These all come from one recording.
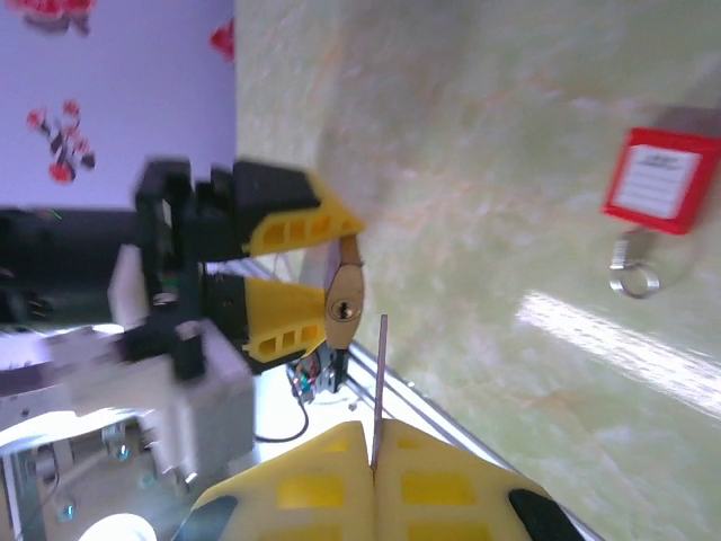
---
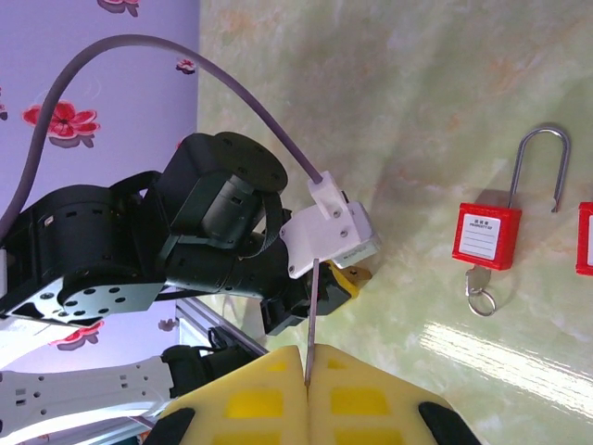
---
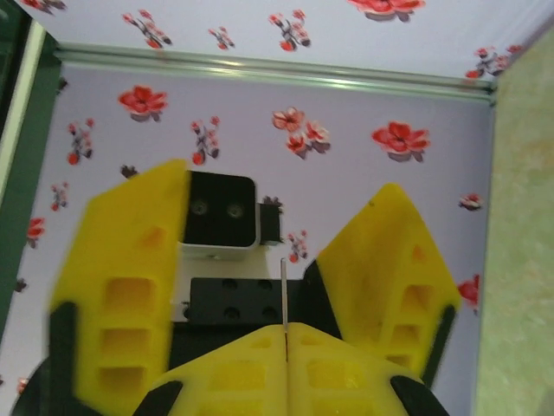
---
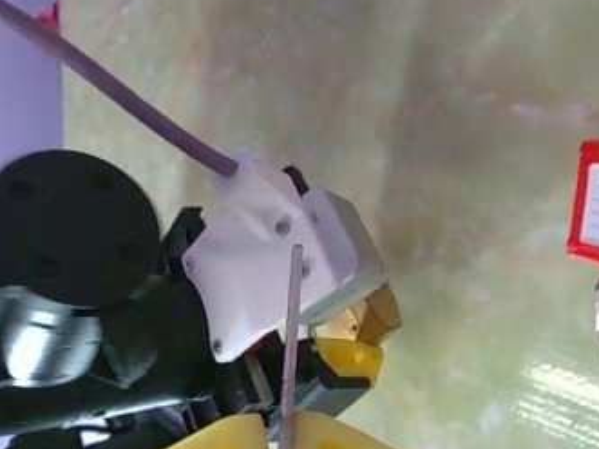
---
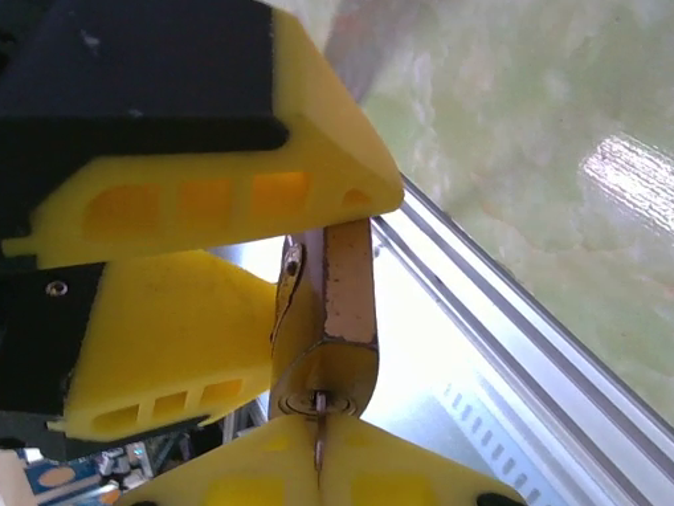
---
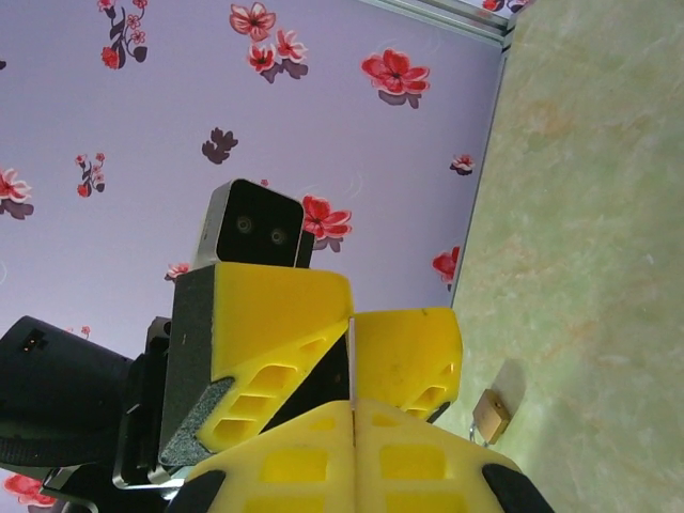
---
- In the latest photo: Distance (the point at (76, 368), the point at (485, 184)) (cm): 55.7
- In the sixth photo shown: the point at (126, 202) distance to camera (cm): 63.1
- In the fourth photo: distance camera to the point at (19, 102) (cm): 77.7
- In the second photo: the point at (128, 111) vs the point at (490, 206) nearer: point at (490, 206)
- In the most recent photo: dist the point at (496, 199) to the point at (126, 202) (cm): 54.6
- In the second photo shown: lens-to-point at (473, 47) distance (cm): 28.7
